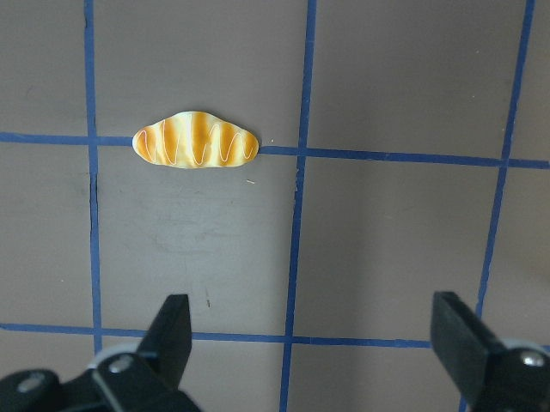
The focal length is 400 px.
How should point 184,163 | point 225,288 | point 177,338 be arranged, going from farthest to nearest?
point 225,288 → point 184,163 → point 177,338

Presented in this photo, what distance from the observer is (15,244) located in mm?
477

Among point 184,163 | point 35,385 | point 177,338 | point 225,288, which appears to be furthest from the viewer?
point 225,288

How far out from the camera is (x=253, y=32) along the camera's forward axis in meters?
0.435

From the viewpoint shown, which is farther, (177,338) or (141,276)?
(141,276)

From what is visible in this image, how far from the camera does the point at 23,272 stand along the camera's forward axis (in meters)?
0.484

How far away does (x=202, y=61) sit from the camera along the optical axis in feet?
1.443

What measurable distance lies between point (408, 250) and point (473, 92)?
0.643ft

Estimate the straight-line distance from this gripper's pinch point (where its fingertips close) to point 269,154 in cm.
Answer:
31.9

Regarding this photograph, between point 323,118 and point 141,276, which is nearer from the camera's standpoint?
point 323,118

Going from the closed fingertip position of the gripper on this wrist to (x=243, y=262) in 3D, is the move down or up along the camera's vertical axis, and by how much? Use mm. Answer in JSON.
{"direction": "down", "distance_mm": 31}

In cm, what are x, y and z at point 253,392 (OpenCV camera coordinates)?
(-3.8, 24.5, 52.3)

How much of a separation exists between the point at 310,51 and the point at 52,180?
32.8 centimetres

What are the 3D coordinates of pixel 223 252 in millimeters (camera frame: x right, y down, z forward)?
(-70, 58, 484)

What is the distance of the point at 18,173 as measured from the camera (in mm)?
460

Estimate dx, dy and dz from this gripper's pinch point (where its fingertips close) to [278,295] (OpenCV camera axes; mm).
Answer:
(-16, 74, 338)

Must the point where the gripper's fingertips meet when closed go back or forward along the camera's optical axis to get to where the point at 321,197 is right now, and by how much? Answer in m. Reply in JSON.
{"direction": "forward", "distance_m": 0.314}

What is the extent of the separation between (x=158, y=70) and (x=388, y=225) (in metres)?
0.317

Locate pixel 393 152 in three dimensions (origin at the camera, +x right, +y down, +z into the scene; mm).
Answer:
(128, -60, 464)

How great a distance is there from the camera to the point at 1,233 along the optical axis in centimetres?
47.4

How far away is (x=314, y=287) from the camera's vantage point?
49.6 cm

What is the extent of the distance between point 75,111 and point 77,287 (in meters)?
0.211

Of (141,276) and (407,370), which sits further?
(407,370)

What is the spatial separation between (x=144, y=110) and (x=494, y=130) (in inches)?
15.67

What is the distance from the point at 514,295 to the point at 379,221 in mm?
200

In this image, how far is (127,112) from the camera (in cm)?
44.9

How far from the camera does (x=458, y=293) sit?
1.647ft
